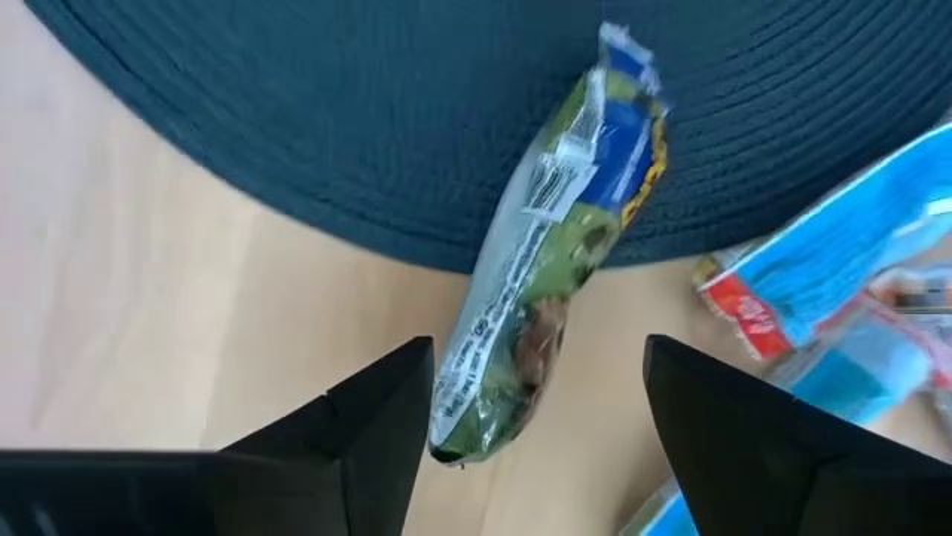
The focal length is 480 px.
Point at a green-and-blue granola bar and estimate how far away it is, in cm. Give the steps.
Position in the image: (554, 261)
Edges: (435, 458), (651, 54)
Apparent size = √((651 − 435)² + (458 − 54)²) = 458 px
True size ≈ 12.4 cm
Depth = focal length × true size / apparent size = 480 × 12.4 / 458 = 13.0 cm
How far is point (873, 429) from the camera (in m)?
0.177
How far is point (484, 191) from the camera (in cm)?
14.7
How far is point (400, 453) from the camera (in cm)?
8.1
